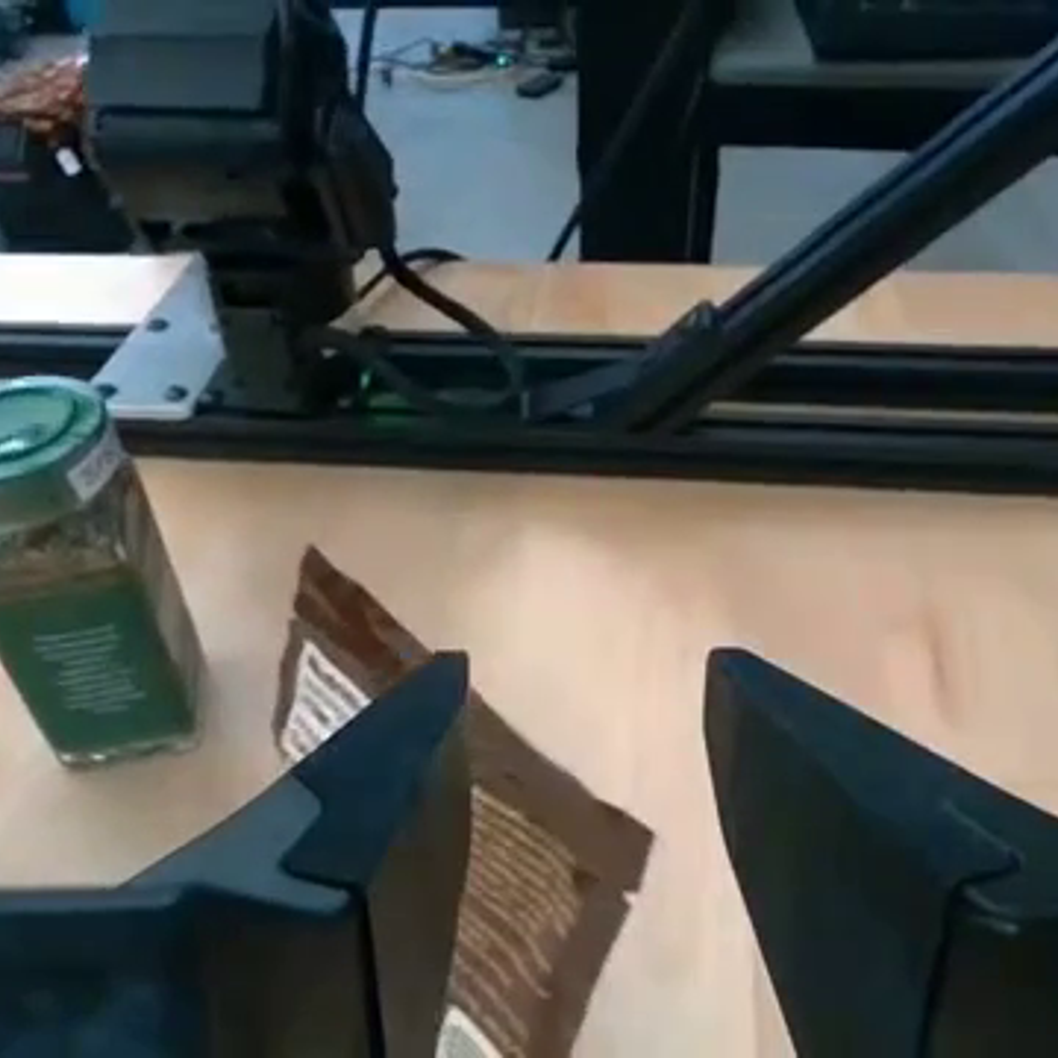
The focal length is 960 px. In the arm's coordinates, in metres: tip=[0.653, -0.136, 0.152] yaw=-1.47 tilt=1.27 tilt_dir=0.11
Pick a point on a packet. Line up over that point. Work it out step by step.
Packet: pixel (556, 847)
Where the gripper would land: (568, 906)
Error right in the picture ≈ -0.001 m
Error up in the picture ≈ 0.006 m
Picture right, in the arm's axes = (cos(yaw), sin(yaw)) = (cos(-1.47), sin(-1.47)) = (0.101, -0.995)
Picture up, in the arm's axes = (-sin(yaw), cos(yaw)) = (0.995, 0.101)
Move = error right * picture right + error up * picture up = -0.001 * (0.101, -0.995) + 0.006 * (0.995, 0.101) = (0.006, 0.002) m
Target = tip + move = (0.653, -0.136) + (0.006, 0.002) = (0.659, -0.134) m
Distance to move = sqrt(0.006^2 + 0.002^2) = 0.006 m
Lined up to begin with (within 0.02 m)? 0.006 < 0.02, so yes
